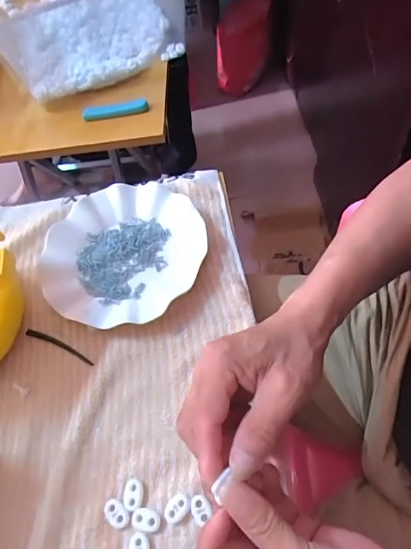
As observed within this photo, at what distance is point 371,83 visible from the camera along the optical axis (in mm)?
1382

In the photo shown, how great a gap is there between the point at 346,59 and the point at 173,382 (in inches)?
53.17

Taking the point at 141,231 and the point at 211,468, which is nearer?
the point at 211,468

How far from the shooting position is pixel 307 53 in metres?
1.331

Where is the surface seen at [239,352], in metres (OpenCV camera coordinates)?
(0.022, 0.051, 0.262)

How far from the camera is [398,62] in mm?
1304

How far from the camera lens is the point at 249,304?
402mm

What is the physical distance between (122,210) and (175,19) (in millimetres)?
394

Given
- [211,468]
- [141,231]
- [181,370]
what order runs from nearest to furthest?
[211,468]
[181,370]
[141,231]

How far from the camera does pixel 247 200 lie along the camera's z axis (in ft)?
3.670

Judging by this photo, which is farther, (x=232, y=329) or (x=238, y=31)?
(x=238, y=31)

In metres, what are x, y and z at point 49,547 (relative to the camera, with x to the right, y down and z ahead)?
(-0.123, 0.215, 0.318)

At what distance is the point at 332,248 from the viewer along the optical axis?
356 mm

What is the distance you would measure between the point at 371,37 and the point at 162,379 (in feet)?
4.265

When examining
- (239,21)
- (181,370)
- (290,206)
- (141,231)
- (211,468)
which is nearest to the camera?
(211,468)

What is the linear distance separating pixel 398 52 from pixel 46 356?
4.588ft

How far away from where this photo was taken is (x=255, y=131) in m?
1.378

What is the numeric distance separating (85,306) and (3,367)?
103 mm

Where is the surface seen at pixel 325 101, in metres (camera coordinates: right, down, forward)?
(0.425, -0.611, 1.420)

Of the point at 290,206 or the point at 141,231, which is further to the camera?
the point at 290,206

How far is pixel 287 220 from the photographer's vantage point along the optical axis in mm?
1122

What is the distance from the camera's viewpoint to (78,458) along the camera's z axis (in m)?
0.348

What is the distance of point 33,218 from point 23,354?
184mm
